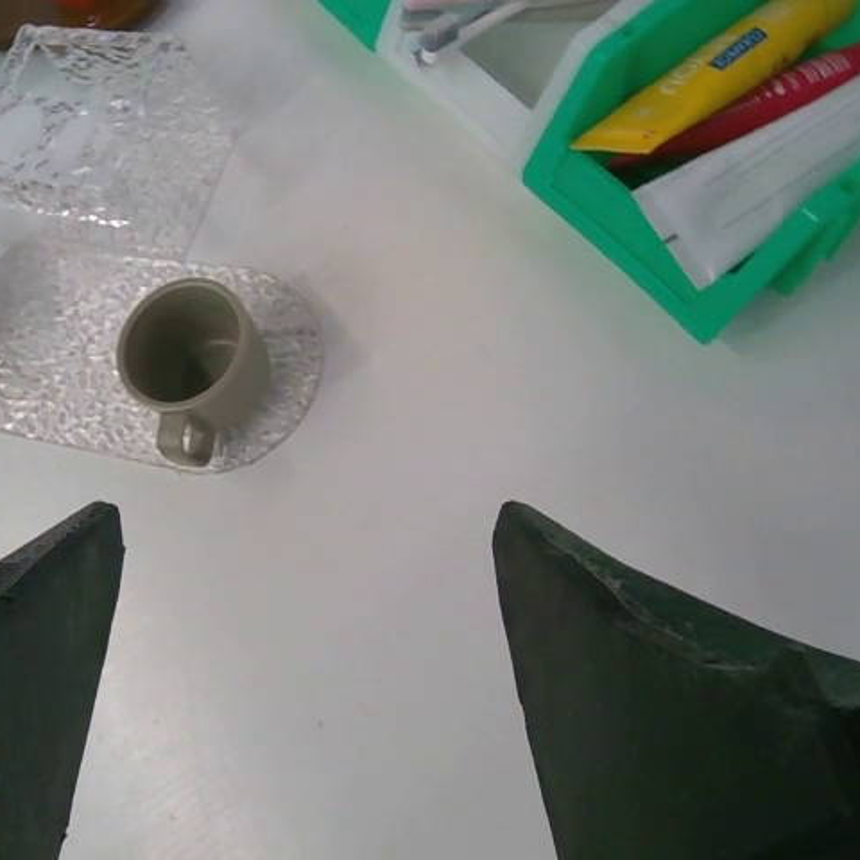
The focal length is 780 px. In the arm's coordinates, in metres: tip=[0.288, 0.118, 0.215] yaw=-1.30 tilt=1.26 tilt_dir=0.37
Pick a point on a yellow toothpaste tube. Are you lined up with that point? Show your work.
Yellow toothpaste tube: pixel (771, 36)
Going straight down, the gripper lands at: (447, 629)
Offset right in the picture ≈ 0.162 m
Offset up in the picture ≈ 0.244 m
Picture right, in the arm's axes = (cos(yaw), sin(yaw)) = (cos(-1.30), sin(-1.30)) = (0.267, -0.964)
Picture up, in the arm's axes = (-sin(yaw), cos(yaw)) = (0.964, 0.267)
Move = offset right * picture right + offset up * picture up = 0.162 * (0.267, -0.964) + 0.244 * (0.964, 0.267) = (0.278, -0.091) m
Target = tip + move = (0.288, 0.118) + (0.278, -0.091) = (0.566, 0.027) m
Distance to move = sqrt(0.278^2 + (-0.091)^2) = 0.293 m
Lined up (within 0.02 m)? 0.293 >= 0.02, so no
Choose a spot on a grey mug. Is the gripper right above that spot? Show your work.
Grey mug: pixel (196, 368)
Going straight down, the gripper lands at: (447, 629)
Offset right in the picture ≈ -0.121 m
Offset up in the picture ≈ 0.135 m
Picture right, in the arm's axes = (cos(yaw), sin(yaw)) = (cos(-1.30), sin(-1.30)) = (0.267, -0.964)
Picture up, in the arm's axes = (-sin(yaw), cos(yaw)) = (0.964, 0.267)
Move = offset right * picture right + offset up * picture up = -0.121 * (0.267, -0.964) + 0.135 * (0.964, 0.267) = (0.098, 0.153) m
Target = tip + move = (0.288, 0.118) + (0.098, 0.153) = (0.386, 0.271) m
Distance to move = sqrt(0.098^2 + 0.153^2) = 0.182 m
Lined up (within 0.02 m)? 0.182 >= 0.02, so no
